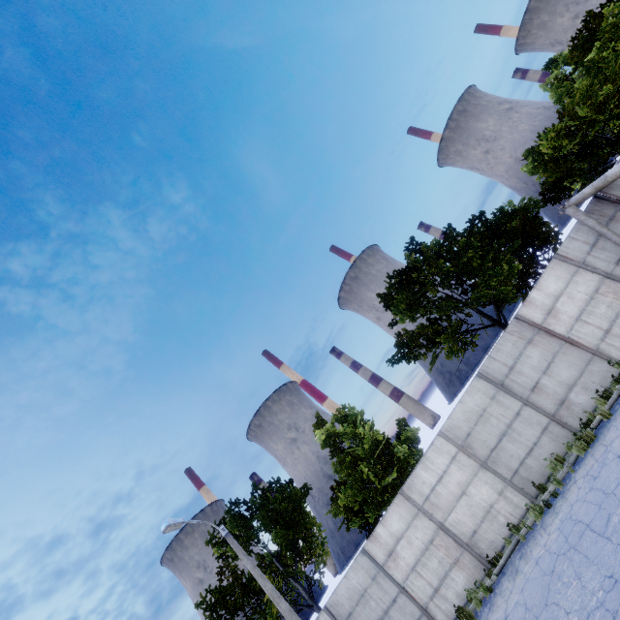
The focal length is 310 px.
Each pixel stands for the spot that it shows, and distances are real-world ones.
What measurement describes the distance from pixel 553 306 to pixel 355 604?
14400 mm

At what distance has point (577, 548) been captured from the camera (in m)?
7.82

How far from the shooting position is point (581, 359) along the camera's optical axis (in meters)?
11.6

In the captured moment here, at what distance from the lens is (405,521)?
12.5 m

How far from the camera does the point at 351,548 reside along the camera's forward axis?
7375 cm

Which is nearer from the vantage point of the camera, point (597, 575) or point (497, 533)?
point (597, 575)

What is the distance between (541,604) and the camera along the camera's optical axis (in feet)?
25.7

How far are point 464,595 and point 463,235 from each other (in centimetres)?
1696

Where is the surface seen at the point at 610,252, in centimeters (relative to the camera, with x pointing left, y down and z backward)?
(-1167, -224, -1202)

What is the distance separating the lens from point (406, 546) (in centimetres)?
1233

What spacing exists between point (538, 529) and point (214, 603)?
14220 millimetres

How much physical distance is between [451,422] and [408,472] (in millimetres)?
3943

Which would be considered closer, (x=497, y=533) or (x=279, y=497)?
(x=497, y=533)

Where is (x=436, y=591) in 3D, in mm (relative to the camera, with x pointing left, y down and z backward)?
(-4754, 10582, -11656)

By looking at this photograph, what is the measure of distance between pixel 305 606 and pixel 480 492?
1256 centimetres

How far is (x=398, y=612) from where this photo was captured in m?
11.9

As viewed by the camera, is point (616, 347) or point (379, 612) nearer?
point (616, 347)

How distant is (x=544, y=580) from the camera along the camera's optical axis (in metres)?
8.23

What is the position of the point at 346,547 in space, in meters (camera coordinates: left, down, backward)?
(-8.79, 57.54, -75.00)

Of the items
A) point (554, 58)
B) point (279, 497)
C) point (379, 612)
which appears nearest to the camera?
point (379, 612)

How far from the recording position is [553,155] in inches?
659

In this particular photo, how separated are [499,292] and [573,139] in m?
9.36

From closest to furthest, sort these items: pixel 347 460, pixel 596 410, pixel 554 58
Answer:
pixel 596 410
pixel 347 460
pixel 554 58
